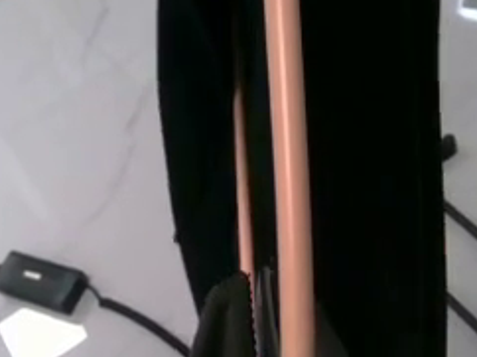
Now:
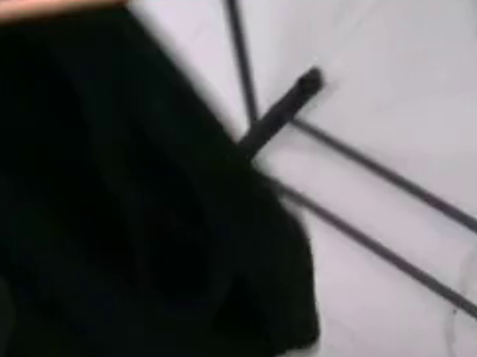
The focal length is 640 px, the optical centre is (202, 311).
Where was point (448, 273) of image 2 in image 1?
out of view
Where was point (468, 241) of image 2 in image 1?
out of view
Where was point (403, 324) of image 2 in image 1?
out of view
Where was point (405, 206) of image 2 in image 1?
out of view
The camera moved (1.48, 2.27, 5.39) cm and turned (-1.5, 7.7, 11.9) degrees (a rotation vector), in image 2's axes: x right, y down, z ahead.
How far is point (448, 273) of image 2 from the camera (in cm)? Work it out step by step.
Match in image 1: out of view, so can't triangulate
Depth ≈ 115.4 cm
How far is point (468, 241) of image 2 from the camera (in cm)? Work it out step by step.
Match in image 1: out of view, so can't triangulate
Depth ≈ 116.9 cm
